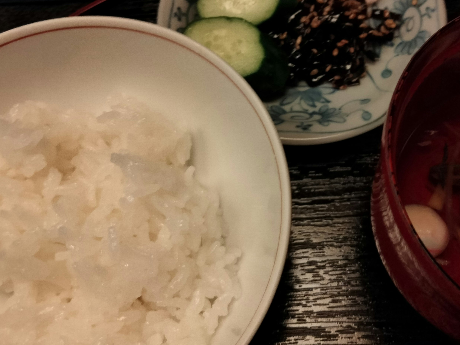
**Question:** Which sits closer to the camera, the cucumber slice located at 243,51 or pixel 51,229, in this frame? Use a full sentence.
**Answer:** Between pixel 51,229 and the cucumber slice located at 243,51, the nearer to the camera turns out to be pixel 51,229.

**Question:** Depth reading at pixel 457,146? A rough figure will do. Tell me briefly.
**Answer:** The camera is separated from pixel 457,146 by 14 cm.

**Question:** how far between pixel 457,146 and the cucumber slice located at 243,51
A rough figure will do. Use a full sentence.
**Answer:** Going straight from pixel 457,146 to the cucumber slice located at 243,51 covers 8 cm.

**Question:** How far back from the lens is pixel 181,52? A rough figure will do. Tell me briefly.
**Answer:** The camera is separated from pixel 181,52 by 14 cm.

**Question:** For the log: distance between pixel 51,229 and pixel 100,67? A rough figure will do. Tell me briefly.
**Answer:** From pixel 51,229 to pixel 100,67 it is 5 cm.

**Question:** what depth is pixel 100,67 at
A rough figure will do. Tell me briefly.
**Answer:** The distance between the lens and pixel 100,67 is 15 cm.

